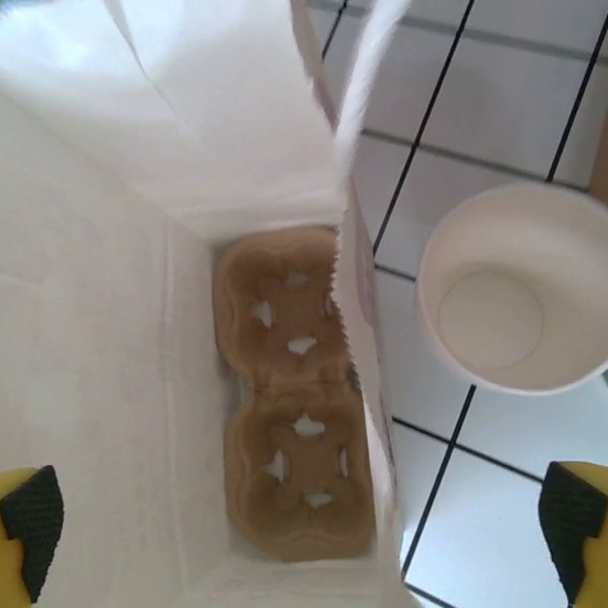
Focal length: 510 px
Relative to the gripper, the unlidded cup near 524,289 is on the right.
Relative to the gripper, the white paper bag near 70,314 is on the left.
Counting only the direction the gripper points, the white paper bag near 70,314 is ahead of the jaw tips by 13 cm.
Measured along the approach axis, the fingertips are short of the unlidded cup near 524,289 by 21 cm.
Distance from the fingertips to the brown cardboard cup carrier near 294,418: 27 cm.
